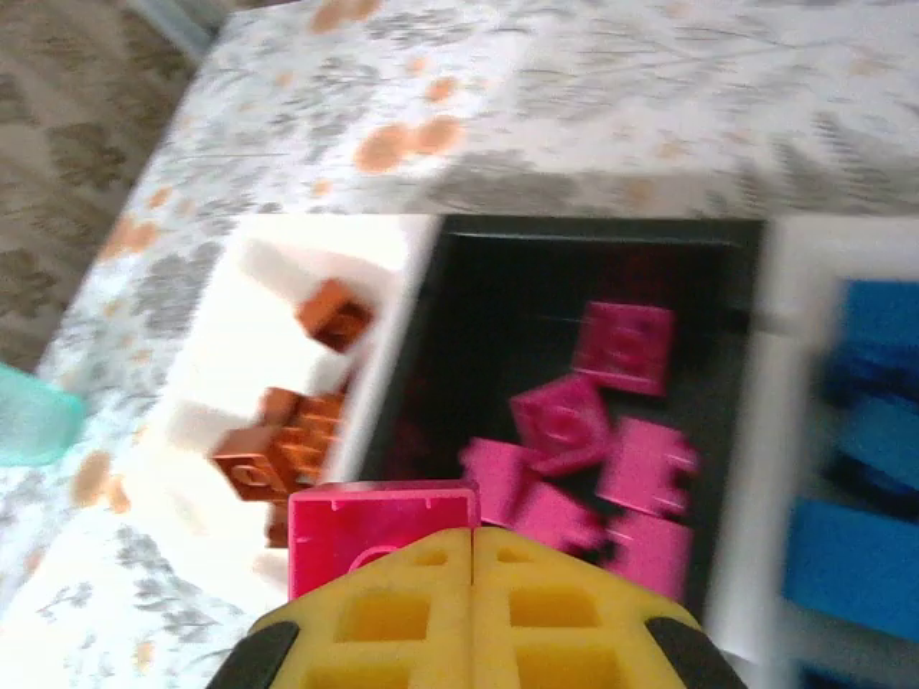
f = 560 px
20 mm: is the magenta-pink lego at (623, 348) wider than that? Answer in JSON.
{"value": true}
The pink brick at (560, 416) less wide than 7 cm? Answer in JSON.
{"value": true}
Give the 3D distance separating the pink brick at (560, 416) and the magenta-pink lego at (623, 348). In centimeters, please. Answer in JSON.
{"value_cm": 3.8}
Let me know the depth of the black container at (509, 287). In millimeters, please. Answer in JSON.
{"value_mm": 250}
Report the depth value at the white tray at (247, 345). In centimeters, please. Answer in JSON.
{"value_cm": 26.8}
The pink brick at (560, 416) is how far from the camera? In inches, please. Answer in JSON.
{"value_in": 9.2}
